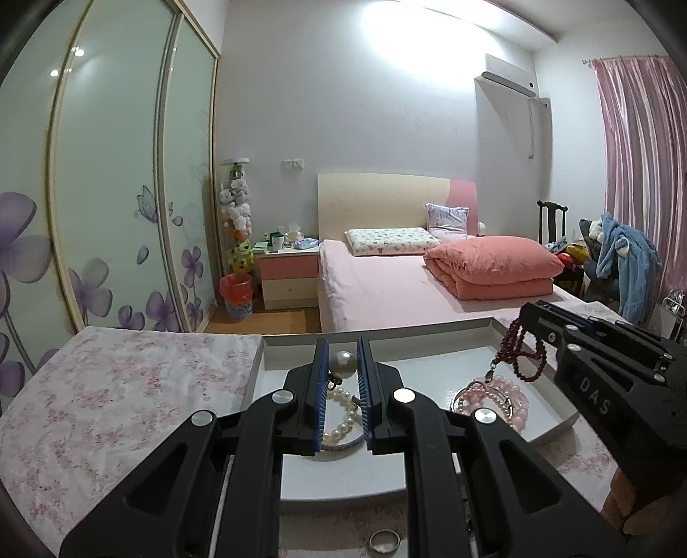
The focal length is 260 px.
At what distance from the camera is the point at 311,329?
1.767 metres

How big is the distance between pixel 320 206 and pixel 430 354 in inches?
74.82

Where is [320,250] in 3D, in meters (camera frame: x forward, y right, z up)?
(1.932, -0.164, 0.203)

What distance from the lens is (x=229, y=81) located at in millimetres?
1652

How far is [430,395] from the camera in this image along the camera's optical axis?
0.826 ft

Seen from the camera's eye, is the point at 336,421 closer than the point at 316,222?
Yes

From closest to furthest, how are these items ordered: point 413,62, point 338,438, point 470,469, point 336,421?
1. point 470,469
2. point 338,438
3. point 336,421
4. point 413,62

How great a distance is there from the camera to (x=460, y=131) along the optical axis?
80.71 inches

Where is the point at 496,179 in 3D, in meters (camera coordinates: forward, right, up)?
(2.241, 1.568, 1.011)

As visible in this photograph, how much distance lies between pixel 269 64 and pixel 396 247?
1912 mm

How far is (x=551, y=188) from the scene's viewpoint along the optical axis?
2.222 meters

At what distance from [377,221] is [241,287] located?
1201mm

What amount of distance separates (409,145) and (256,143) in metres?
1.296

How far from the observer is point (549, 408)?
0.199 metres

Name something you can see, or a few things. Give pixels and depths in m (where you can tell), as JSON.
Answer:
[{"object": "grey tray", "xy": [557, 423]}, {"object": "silver ring", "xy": [384, 541]}, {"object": "nightstand", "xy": [290, 275], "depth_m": 1.936}, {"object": "white pearl bracelet", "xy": [344, 426]}, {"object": "bed", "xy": [408, 284], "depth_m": 1.348}, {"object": "pink floral cloth", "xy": [107, 395]}]

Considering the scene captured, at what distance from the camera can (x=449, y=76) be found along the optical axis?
6.062 ft

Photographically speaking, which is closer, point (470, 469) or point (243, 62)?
point (470, 469)

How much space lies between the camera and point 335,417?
0.749ft
